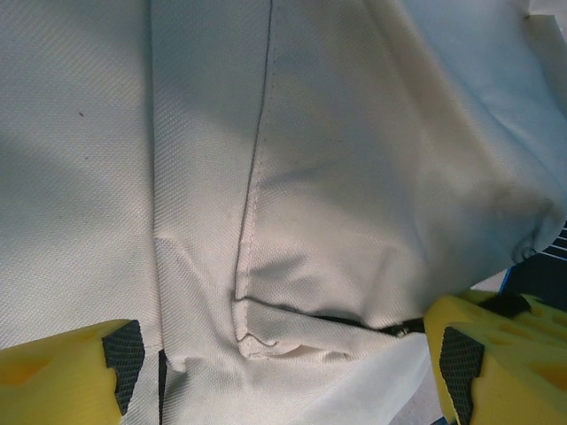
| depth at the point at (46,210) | 0.103m. |
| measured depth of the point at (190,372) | 0.148m. |
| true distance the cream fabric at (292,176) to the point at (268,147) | 0.014m. |
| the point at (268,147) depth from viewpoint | 0.122m. |
